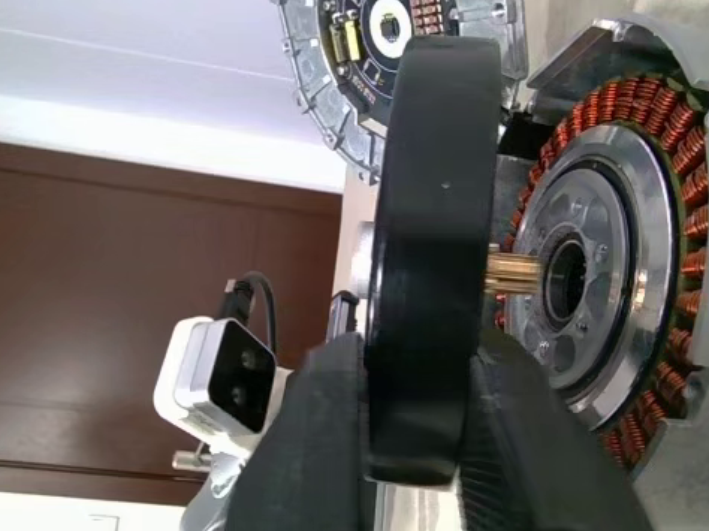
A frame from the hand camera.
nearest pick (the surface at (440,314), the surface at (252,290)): the surface at (440,314)
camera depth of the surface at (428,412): 8.0 cm
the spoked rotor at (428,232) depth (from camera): 8.0 cm
